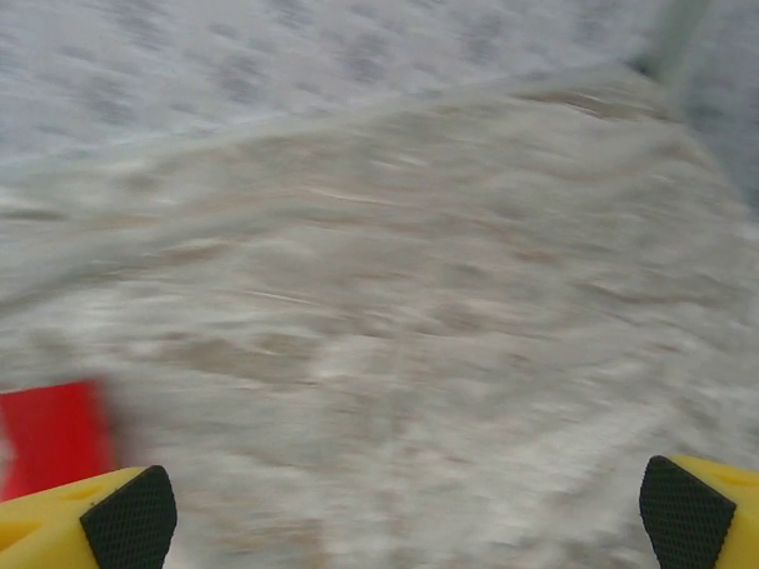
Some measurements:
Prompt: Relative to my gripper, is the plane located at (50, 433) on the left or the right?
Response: Left

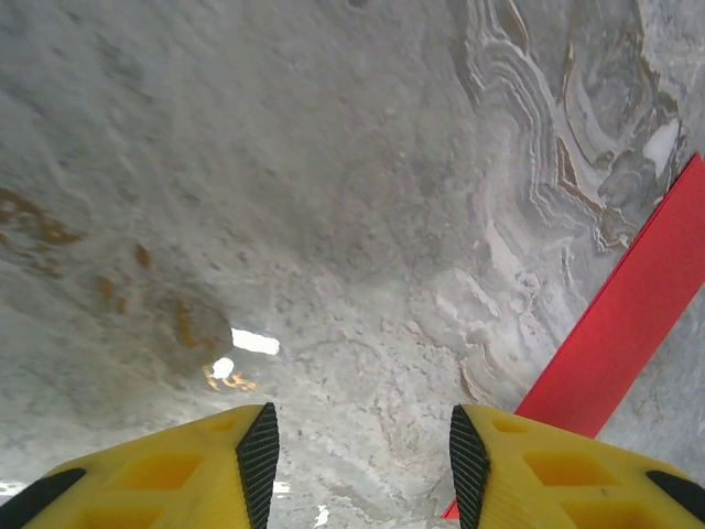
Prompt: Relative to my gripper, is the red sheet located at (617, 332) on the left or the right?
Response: Right

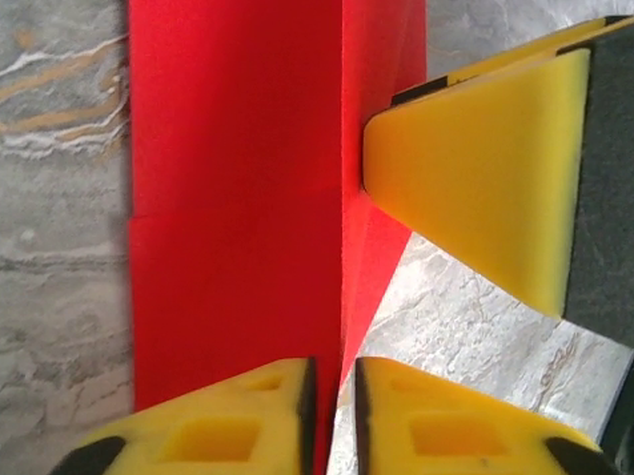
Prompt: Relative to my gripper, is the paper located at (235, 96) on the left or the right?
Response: Left

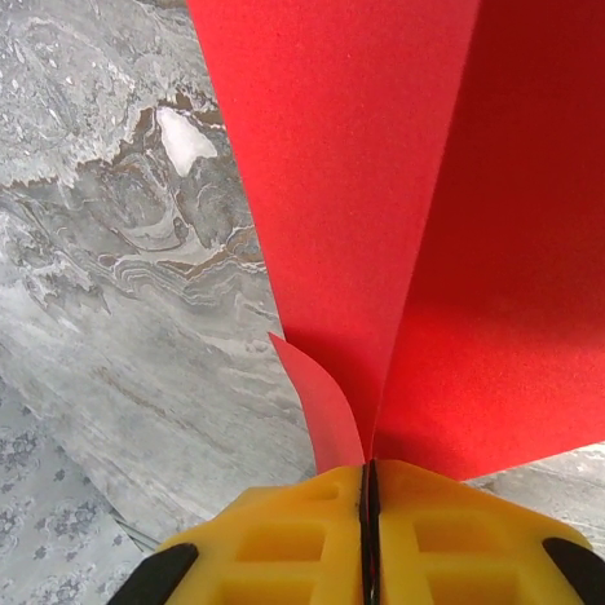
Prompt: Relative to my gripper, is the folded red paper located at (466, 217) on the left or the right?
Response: Right

